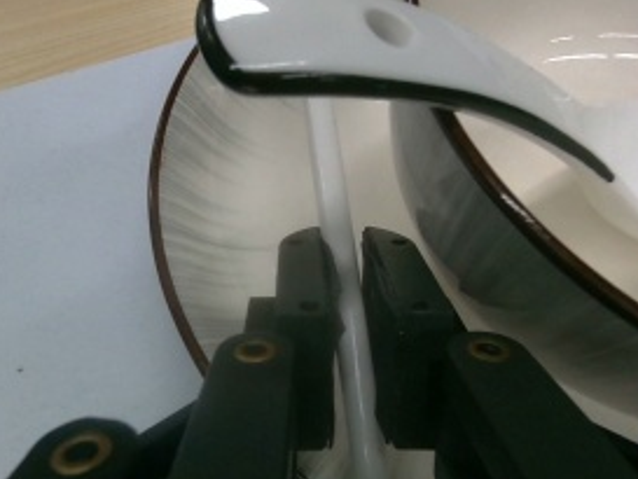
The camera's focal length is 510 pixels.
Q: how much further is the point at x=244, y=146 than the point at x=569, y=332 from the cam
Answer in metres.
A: 0.069 m
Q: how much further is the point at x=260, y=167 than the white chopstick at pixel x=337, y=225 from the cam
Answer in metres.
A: 0.039 m
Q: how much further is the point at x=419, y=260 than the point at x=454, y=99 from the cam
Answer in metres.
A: 0.024 m
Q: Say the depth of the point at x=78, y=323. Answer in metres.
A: 0.125 m
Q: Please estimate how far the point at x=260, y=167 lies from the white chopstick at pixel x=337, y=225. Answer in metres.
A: 0.047 m
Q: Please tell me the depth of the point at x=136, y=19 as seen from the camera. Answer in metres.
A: 0.211 m
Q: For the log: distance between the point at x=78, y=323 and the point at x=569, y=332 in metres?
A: 0.110 m
